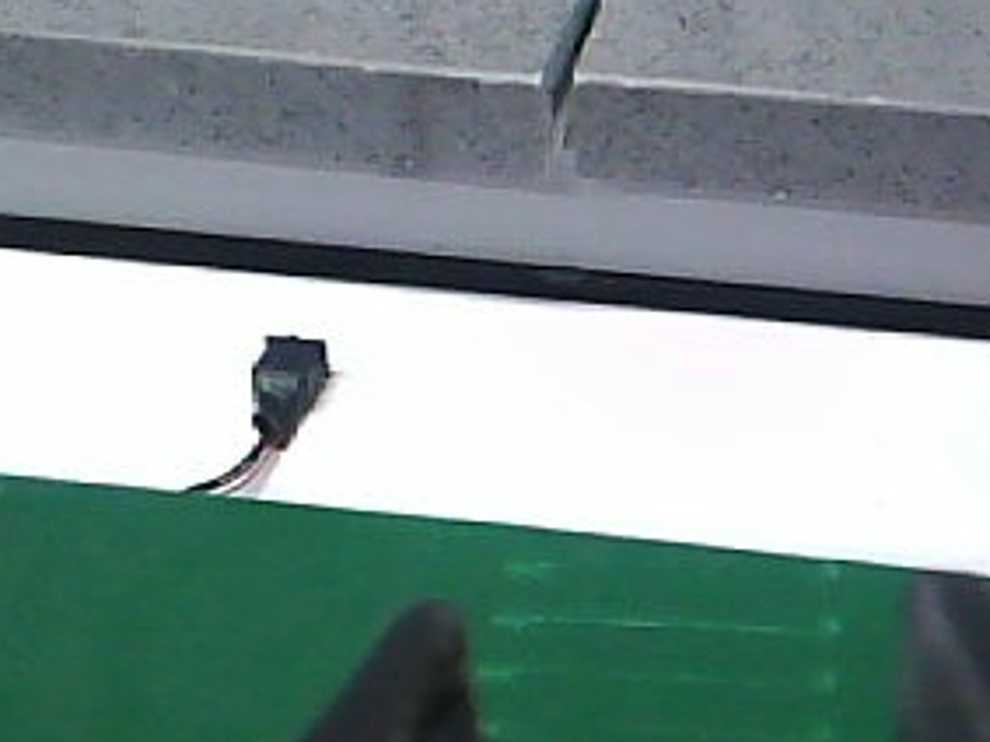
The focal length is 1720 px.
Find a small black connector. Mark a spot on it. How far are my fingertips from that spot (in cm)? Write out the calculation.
Where the fingertips would meet: at (712, 723), depth ~ 11.7 cm
Small black connector: at (295, 362), depth ~ 55.6 cm
Ahead = object depth - fingertip depth = 55.6 - 11.7 = 43.9 cm
Right of the fingertips ~ -12.3 cm
Down from the fingertips ~ 0.4 cm
Total distance = sqrt(ahead**2 + right**2 + down**2) = sqrt(43.9**2 + (-12.3)**2 + 0.4**2) = 45.6 cm
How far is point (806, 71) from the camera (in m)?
0.542
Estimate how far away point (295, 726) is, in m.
0.372
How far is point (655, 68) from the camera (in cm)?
54.3
